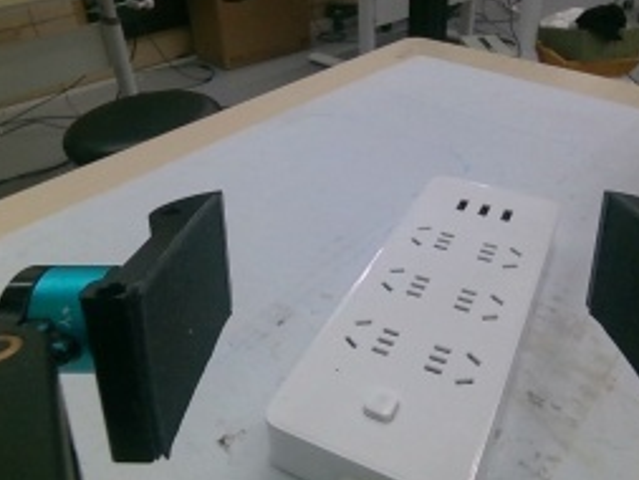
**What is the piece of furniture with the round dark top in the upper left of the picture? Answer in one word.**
Stool

**The strip @ (420, 337) — depth? Use a full sentence.**
The strip @ (420, 337) has a depth from the camera of 25.4 cm.

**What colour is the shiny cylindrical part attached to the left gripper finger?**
Teal blue

**How far from the camera would you say the surface at (84, 147) is? Use a full sentence.**
From the viewpoint of this photo, the surface at (84, 147) is 104.6 cm away.

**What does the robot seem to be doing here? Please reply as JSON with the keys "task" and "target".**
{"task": "reaching toward an object with an open gripper", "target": "power strip"}

